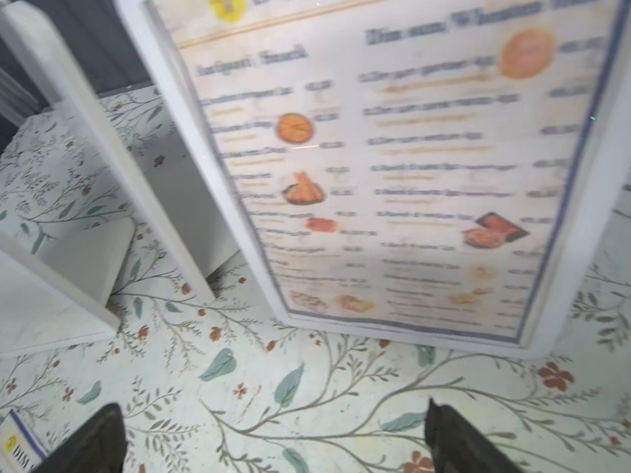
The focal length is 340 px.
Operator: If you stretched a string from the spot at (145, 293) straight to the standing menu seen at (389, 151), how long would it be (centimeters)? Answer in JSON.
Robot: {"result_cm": 27.7}
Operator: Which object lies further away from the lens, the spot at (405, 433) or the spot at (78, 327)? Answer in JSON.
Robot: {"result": "spot at (78, 327)"}
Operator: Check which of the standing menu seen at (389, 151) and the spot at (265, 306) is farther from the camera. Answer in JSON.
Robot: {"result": "spot at (265, 306)"}
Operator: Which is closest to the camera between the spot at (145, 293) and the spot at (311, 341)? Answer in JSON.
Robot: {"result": "spot at (311, 341)"}
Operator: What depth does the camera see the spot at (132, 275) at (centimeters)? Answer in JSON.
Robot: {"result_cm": 33.6}
